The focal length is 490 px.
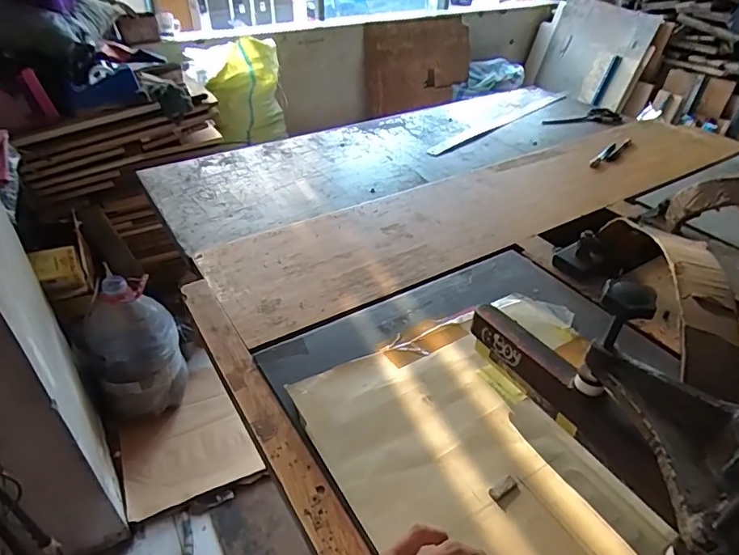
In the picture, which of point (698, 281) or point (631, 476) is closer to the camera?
point (631, 476)

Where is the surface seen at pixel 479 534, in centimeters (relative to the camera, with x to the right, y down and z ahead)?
(8.7, 20.2, 38.8)

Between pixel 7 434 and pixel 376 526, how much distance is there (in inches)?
31.98

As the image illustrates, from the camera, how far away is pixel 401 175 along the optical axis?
920 millimetres

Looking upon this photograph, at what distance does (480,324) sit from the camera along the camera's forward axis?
1.574ft

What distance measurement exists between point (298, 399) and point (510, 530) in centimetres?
21.8

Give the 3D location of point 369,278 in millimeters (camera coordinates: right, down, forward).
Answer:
(-1, 2, 649)

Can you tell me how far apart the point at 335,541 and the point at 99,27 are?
5.940ft

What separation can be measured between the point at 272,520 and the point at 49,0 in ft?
4.847

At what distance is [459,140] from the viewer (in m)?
1.041

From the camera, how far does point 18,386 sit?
0.849 metres

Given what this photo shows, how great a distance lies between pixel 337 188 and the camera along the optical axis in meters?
0.878

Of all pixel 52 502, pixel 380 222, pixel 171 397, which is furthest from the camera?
pixel 171 397

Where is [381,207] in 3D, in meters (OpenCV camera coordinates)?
(0.019, -0.113, 0.798)

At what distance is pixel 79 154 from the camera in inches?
54.89

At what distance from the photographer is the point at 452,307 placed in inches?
23.65

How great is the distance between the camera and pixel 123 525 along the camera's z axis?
119.6 cm

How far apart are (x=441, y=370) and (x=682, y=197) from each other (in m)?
0.444

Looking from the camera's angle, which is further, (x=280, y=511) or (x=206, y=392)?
(x=206, y=392)

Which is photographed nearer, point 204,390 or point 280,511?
point 280,511

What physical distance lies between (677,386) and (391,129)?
868 millimetres

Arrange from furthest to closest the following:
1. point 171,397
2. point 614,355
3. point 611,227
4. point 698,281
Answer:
point 171,397, point 611,227, point 698,281, point 614,355

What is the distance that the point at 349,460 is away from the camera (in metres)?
0.432
